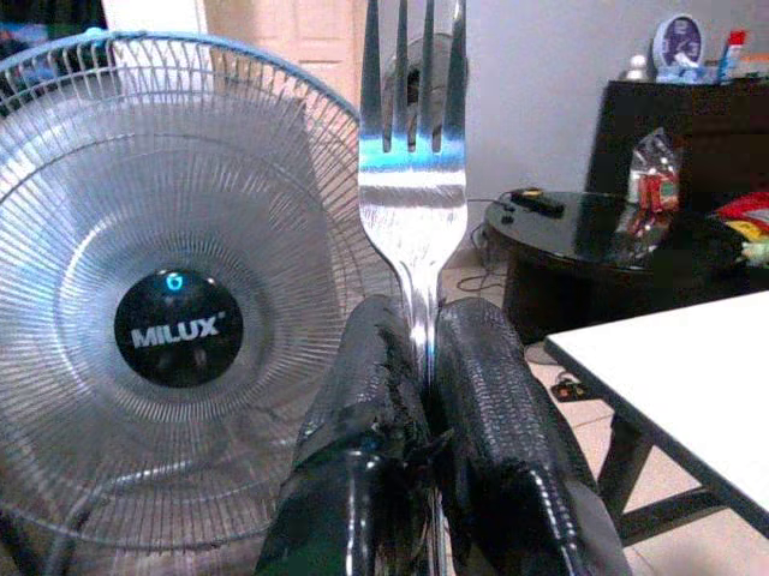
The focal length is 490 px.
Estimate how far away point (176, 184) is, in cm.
32.2
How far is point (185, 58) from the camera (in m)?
0.311
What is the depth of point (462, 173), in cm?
11.3
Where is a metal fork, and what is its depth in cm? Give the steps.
Pixel: (412, 189)
Opposite edges: (359, 198), (464, 197)
Span in the image = sqrt((464 - 359)^2 + (198 - 197)^2) = 105 px
Physical span ≈ 2.4 cm
Depth = focal length * physical span / span in the image = 490 * 2.4 / 105 = 11.2 cm
